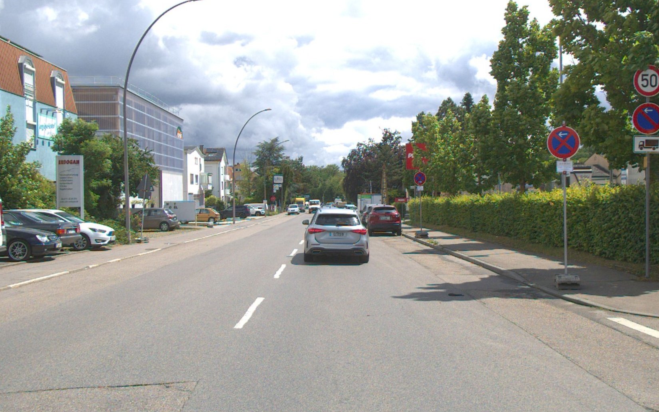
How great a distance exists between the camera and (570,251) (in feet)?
58.6

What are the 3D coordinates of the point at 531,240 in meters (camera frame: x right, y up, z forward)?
(6.86, -1.11, 21.80)

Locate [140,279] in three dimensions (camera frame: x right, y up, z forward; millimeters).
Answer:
(-4182, -1552, 14478)

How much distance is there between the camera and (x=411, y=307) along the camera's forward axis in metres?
10.1

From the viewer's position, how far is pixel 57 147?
131ft

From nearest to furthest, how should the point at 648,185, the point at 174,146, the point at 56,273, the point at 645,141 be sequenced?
1. the point at 645,141
2. the point at 648,185
3. the point at 56,273
4. the point at 174,146

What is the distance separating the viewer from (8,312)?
10.3m

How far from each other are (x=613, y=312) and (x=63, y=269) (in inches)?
553

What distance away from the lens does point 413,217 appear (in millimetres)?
52111

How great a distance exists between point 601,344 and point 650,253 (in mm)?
7722

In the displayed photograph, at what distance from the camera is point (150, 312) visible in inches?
377

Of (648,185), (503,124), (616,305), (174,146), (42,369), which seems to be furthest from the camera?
(174,146)

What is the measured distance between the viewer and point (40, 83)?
4301 cm

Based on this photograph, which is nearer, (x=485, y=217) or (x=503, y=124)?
(x=503, y=124)

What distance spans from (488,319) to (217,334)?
146 inches

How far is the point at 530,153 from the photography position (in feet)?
79.5

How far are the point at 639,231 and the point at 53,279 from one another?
1351 centimetres

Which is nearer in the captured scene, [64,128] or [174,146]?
[64,128]

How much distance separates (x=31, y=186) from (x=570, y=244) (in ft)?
73.5

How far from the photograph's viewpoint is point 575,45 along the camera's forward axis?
564 inches

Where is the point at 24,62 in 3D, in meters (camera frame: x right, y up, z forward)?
(-18.86, 8.45, 40.50)

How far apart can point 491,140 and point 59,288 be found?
15.2 meters
